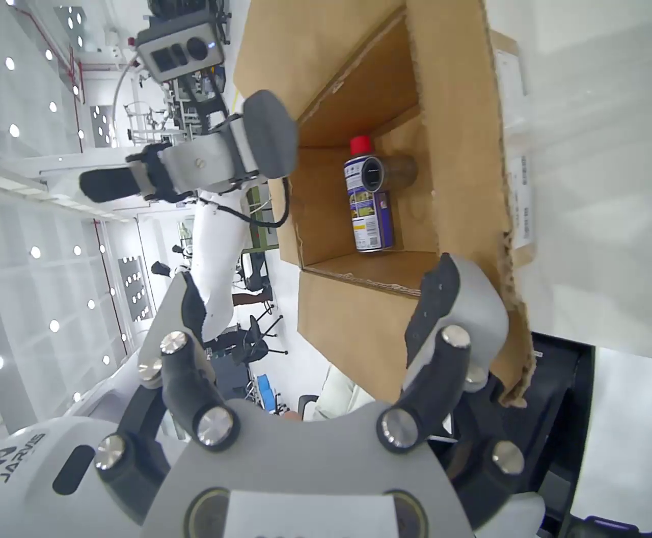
### Depth check: which is nearer the camera, the point at (475,354) or the point at (312,293)?
point at (475,354)

### Camera distance of the point at (83,80), in cm?
516.4

### Work out how far the point at (360,159) is from the camera's viewpoint. [cm]
38.0

### Which has the larger distance to the camera, the point at (350,434) or the point at (398,163)?
point at (398,163)

